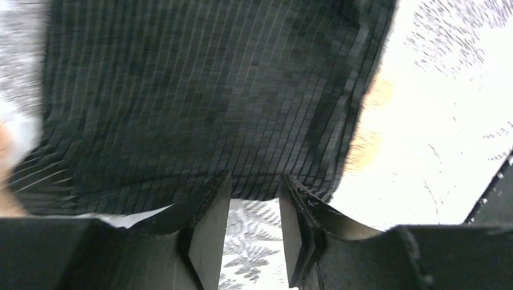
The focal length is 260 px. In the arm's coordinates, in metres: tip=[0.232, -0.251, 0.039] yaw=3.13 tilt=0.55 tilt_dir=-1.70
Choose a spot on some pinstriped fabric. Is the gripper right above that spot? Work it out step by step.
Pinstriped fabric: pixel (196, 87)
Going straight down, the gripper lands at: (252, 169)
Gap right in the picture ≈ -0.032 m
Gap up in the picture ≈ 0.050 m
Picture right, in the arm's axes = (cos(yaw), sin(yaw)) = (cos(3.13), sin(3.13)) = (-1.000, 0.012)
Picture up, in the arm's axes = (-sin(yaw), cos(yaw)) = (-0.012, -1.000)
Move = gap right × picture right + gap up × picture up = -0.032 × (-1.000, 0.012) + 0.050 × (-0.012, -1.000) = (0.031, -0.050) m
New position = tip + move = (0.232, -0.251) + (0.031, -0.050) = (0.263, -0.301) m
Distance to move = √(0.031² + (-0.050)²) = 0.059 m
Lined up (within 0.02 m)? 0.059 ≥ 0.02, so no
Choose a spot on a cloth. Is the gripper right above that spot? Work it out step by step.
Cloth: pixel (446, 52)
Going straight down, the gripper lands at: (252, 169)
Gap right in the picture ≈ 0.121 m
Gap up in the picture ≈ 0.069 m
Picture right, in the arm's axes = (cos(yaw), sin(yaw)) = (cos(3.13), sin(3.13)) = (-1.000, 0.012)
Picture up, in the arm's axes = (-sin(yaw), cos(yaw)) = (-0.012, -1.000)
Move = gap right × picture right + gap up × picture up = 0.121 × (-1.000, 0.012) + 0.069 × (-0.012, -1.000) = (-0.122, -0.068) m
New position = tip + move = (0.232, -0.251) + (-0.122, -0.068) = (0.110, -0.319) m
Distance to move = √((-0.122)² + (-0.068)²) = 0.140 m
Lined up (within 0.02 m)? 0.140 ≥ 0.02, so no
